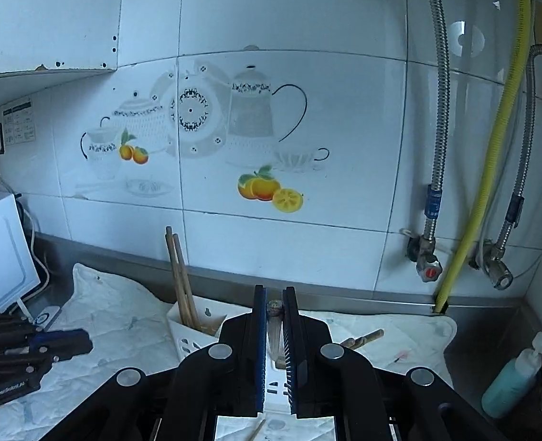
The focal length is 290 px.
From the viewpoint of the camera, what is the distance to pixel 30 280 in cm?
53.4

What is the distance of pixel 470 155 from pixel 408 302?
0.25 meters

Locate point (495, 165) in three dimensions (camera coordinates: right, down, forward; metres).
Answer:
(0.288, -0.070, 0.292)

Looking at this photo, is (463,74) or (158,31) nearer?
(463,74)

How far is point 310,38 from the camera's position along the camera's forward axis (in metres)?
0.34

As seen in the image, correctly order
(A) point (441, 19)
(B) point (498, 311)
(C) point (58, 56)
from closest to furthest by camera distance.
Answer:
1. (A) point (441, 19)
2. (C) point (58, 56)
3. (B) point (498, 311)

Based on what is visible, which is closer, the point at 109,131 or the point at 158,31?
the point at 158,31

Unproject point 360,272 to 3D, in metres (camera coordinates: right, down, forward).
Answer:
(0.144, 0.084, 0.455)

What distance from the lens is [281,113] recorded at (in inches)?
15.27

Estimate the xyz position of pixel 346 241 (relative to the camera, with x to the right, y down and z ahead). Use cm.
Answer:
(11.6, 3.3, 44.1)

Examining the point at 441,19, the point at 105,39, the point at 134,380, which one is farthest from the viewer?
the point at 105,39

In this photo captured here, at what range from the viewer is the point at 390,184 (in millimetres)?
393

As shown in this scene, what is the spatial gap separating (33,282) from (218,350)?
2.450 ft

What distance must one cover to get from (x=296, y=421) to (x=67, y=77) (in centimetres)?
65.3

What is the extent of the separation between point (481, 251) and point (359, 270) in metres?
0.21

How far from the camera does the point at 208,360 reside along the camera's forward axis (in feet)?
0.24

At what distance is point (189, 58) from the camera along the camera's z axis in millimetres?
380

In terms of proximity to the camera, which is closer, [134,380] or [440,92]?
[134,380]

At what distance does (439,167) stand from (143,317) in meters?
0.58

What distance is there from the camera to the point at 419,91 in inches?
13.14

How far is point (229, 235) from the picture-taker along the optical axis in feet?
1.57

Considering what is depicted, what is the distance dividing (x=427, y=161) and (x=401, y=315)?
0.25 m

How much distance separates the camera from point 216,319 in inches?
15.51
